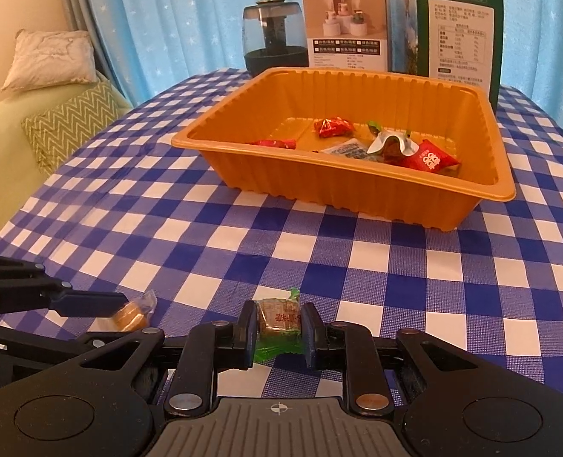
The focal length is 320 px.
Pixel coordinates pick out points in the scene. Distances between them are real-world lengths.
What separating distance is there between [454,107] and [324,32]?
0.843 ft

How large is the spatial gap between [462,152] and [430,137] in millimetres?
59

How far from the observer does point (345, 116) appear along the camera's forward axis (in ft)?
1.217

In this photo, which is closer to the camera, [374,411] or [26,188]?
[374,411]

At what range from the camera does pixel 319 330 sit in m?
0.099

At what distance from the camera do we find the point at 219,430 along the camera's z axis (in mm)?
48

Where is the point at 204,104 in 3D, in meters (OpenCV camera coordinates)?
(-0.133, -0.216, 0.511)

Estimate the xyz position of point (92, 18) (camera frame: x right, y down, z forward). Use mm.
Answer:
(-860, -962, 1023)

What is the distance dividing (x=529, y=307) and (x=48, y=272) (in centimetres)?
40.5

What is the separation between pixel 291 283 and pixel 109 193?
0.839 ft

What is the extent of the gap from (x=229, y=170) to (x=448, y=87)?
25.7cm

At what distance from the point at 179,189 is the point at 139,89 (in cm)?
121.4

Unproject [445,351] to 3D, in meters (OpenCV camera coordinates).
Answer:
(0.044, 0.033, 0.073)

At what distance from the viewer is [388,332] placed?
17.5 cm

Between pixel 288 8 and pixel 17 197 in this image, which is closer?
pixel 288 8

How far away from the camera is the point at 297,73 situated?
0.368 m

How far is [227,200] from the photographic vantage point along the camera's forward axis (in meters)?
0.292

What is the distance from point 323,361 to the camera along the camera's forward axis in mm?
90

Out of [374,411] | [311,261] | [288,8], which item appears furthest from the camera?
[288,8]

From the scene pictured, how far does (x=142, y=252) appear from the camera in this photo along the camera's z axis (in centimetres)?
25.4

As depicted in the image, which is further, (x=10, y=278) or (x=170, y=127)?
(x=170, y=127)

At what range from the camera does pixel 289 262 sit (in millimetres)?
227

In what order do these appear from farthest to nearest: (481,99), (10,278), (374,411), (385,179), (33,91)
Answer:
(33,91), (481,99), (385,179), (10,278), (374,411)
